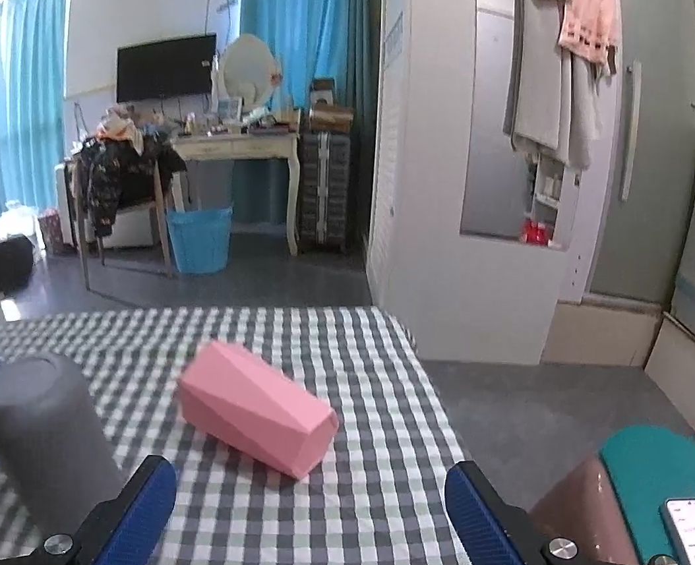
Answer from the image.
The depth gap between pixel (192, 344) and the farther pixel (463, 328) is 95 centimeters.
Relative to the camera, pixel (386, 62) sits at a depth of 162 centimeters.
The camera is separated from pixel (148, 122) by 247 centimeters.
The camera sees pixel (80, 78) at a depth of 235 centimeters.
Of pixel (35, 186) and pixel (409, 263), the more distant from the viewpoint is pixel (35, 186).
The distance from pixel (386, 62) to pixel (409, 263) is 100 centimeters.
